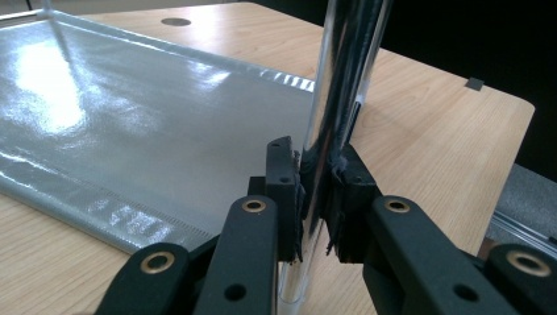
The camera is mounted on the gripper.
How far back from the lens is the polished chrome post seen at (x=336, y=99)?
7.4 cm

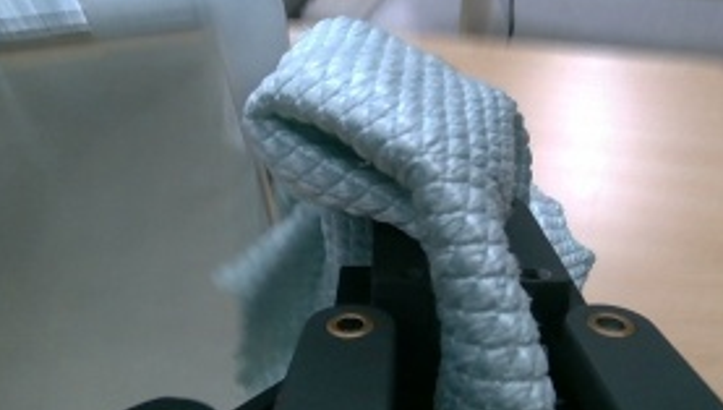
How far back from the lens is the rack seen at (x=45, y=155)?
41.3 cm

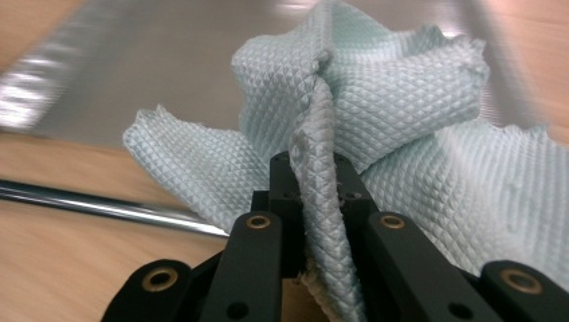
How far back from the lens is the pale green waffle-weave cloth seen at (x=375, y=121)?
8.8 cm

